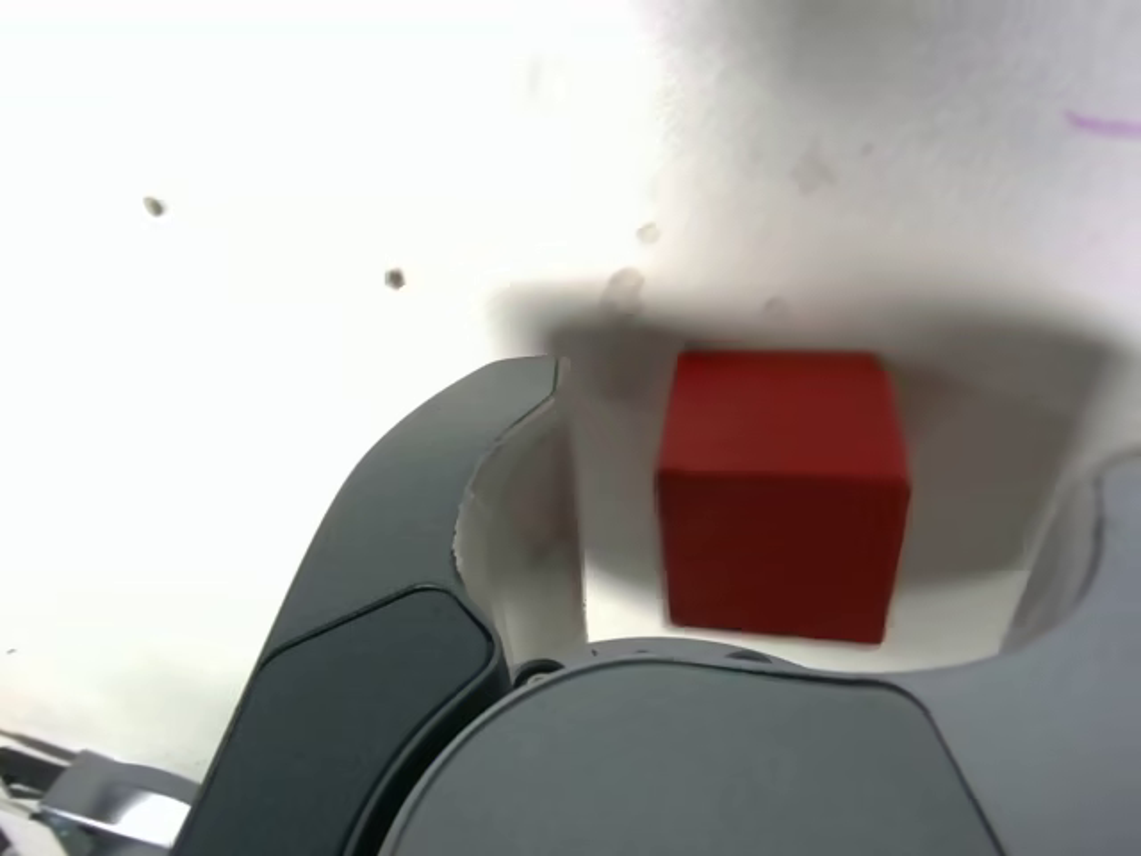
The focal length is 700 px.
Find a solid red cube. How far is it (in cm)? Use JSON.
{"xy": [781, 462], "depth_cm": 10.8}
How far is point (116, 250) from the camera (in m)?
0.16
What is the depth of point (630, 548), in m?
0.18
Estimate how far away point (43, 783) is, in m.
0.37
